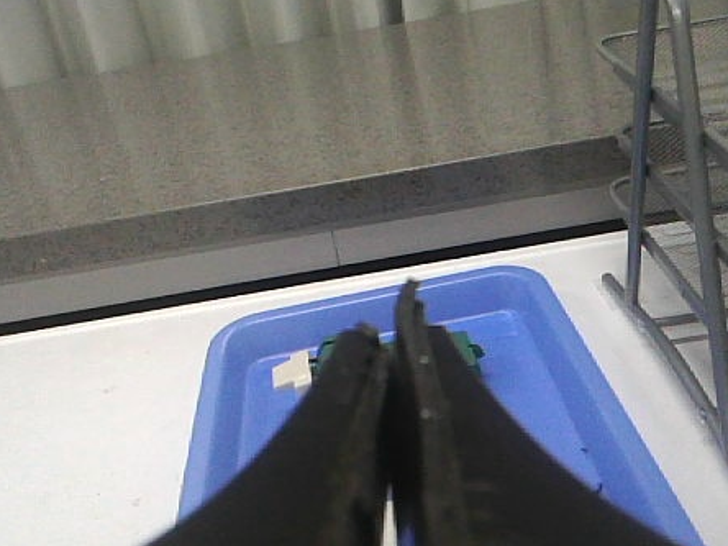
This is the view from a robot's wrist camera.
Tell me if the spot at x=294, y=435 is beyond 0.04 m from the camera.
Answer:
Yes.
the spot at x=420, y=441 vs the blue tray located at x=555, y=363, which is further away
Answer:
blue tray located at x=555, y=363
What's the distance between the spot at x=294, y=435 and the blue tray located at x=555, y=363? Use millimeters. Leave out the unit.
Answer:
490
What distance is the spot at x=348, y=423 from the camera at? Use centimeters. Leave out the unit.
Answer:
9.2
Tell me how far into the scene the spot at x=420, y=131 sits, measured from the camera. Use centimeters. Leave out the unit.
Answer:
76.8
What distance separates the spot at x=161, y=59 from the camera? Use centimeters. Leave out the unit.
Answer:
123.3
